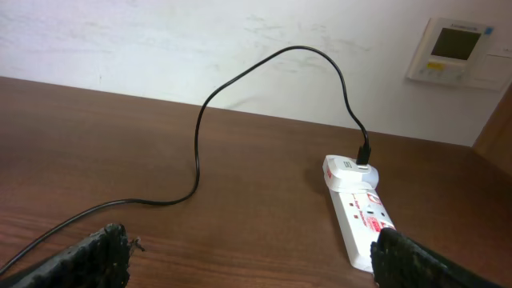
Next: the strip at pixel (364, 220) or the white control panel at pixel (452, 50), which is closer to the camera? The strip.
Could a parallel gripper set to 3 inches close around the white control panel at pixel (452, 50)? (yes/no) No.
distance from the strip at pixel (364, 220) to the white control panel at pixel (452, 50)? 44.6 centimetres.
